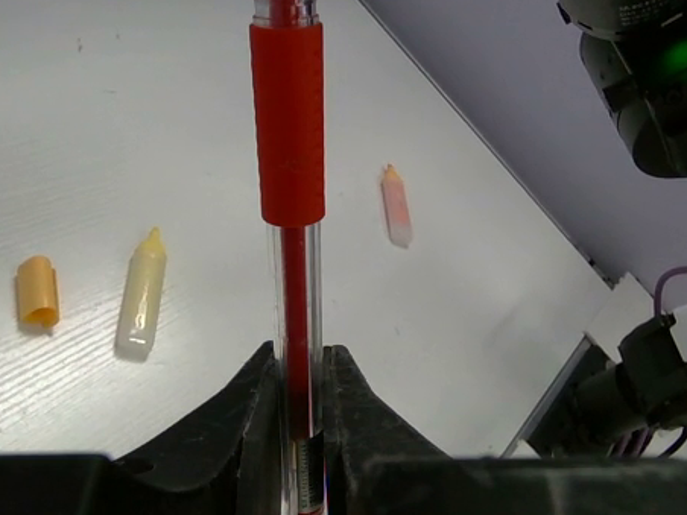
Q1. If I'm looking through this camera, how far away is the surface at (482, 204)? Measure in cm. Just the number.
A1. 72.8

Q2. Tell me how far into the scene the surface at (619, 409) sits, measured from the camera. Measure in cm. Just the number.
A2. 55.2

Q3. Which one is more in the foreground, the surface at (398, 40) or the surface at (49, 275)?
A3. surface at (49, 275)

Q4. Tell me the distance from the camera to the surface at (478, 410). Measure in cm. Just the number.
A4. 53.1

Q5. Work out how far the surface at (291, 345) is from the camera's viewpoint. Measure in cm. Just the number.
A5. 10.7

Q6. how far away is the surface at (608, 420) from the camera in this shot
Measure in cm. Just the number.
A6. 56.1

